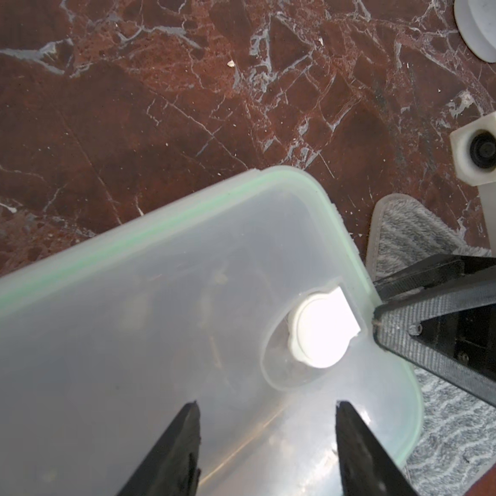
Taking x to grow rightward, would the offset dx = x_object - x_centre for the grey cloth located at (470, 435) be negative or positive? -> positive
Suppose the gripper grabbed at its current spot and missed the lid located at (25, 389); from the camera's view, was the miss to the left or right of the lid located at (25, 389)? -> right
